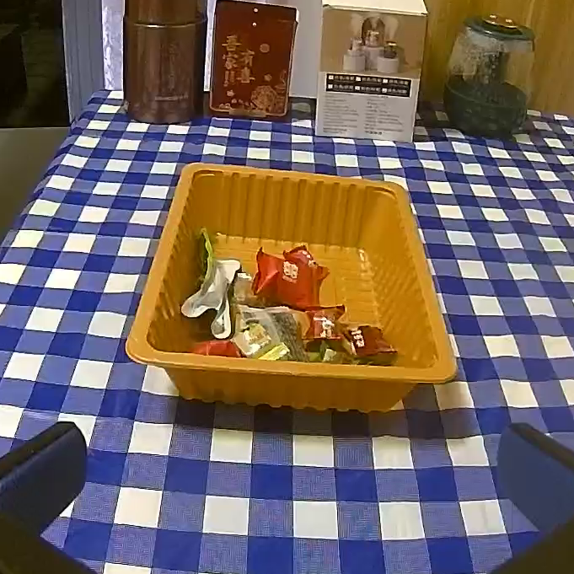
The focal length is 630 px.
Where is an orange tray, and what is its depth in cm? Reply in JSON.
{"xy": [303, 189], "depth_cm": 61.0}
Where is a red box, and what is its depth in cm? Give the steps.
Pixel: (254, 58)
Endpoints: (212, 56), (291, 63)
Apparent size = √((291 - 212)² + (63 - 56)²) = 79 px
Actual size ≈ 10.6 cm
Distance = focal length · actual size / apparent size = 630 · 10.6 / 79 = 84.5 cm
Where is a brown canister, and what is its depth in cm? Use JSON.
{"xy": [163, 47], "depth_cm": 77.7}
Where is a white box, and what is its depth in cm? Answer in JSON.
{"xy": [372, 64], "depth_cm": 77.8}
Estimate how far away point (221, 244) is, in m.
0.615
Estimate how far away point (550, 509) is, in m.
0.107
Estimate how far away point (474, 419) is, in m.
0.453
